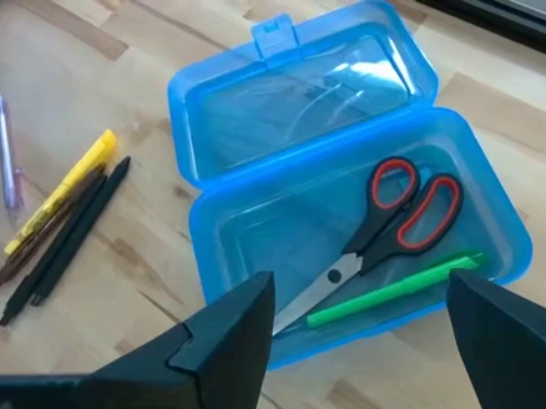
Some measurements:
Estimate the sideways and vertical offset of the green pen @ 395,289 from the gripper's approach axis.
The in-plane displacement from the gripper axis to the green pen @ 395,289 amounts to 3.3 centimetres right and 9.0 centimetres down.

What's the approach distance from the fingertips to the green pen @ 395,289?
The forward distance from the fingertips along the tool axis to the green pen @ 395,289 is 15.7 centimetres.

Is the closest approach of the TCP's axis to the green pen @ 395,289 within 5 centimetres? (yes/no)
no

